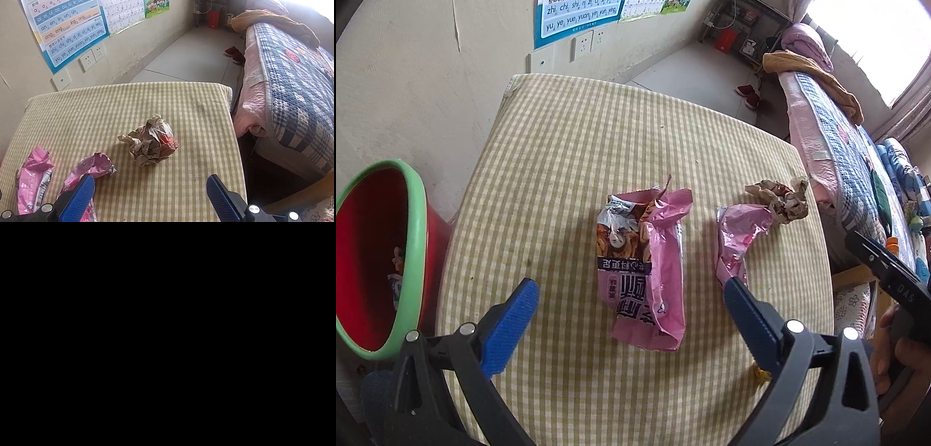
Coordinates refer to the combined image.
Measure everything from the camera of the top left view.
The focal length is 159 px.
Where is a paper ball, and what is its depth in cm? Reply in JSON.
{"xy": [154, 144], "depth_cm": 21.0}
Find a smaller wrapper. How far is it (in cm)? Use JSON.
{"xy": [90, 170], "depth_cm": 21.0}
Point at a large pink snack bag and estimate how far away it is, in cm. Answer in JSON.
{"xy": [32, 180], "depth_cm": 20.4}
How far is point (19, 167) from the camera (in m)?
0.262
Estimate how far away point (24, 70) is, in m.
0.437
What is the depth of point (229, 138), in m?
0.256
